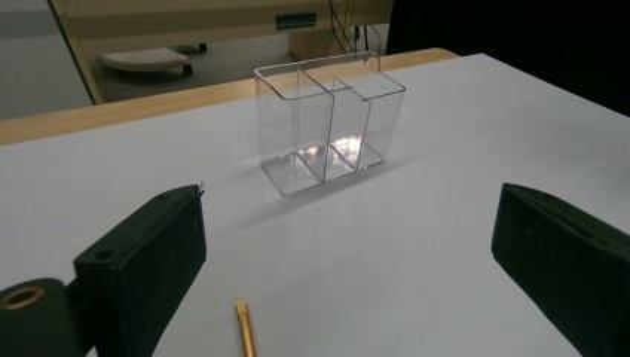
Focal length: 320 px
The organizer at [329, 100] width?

Just about 13.2 cm.

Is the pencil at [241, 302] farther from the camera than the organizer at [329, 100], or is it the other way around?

That would be the organizer.

